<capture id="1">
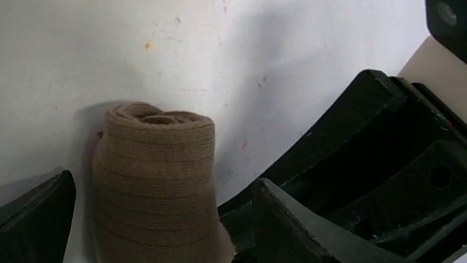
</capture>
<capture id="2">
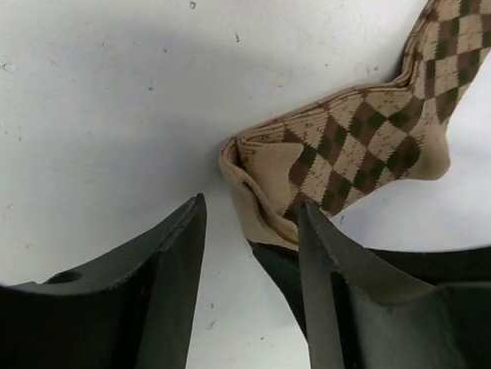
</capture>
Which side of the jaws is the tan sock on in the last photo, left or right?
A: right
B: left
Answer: A
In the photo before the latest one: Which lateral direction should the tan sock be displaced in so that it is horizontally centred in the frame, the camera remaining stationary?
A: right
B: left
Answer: A
